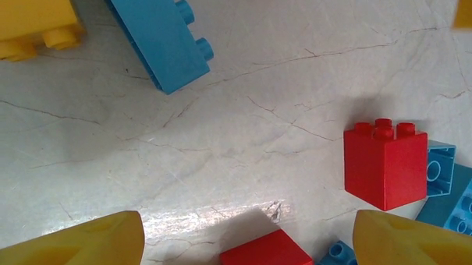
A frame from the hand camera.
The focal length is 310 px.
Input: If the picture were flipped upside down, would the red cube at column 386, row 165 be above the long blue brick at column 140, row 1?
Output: yes
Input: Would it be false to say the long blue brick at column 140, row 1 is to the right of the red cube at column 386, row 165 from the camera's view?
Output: yes
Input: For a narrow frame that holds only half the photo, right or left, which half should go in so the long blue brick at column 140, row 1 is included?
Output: left
